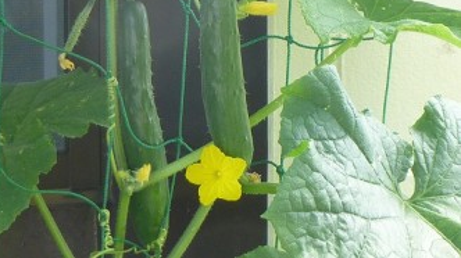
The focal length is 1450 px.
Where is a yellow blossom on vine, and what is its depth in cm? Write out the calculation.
Position in the image: (217, 175)
Edge pixels: (202, 151), (235, 200)
Span in the image = √((235 - 202)² + (200 - 151)²) = 59 px
Actual span ≈ 4.4 cm
Depth = focal length × actual span / span in the image = 1450 × 4.4 / 59 = 108.1 cm
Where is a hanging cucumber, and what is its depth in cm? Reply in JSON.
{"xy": [222, 15], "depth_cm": 108.4}
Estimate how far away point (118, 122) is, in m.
1.12
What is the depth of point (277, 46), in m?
1.31
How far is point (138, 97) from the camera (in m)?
1.11
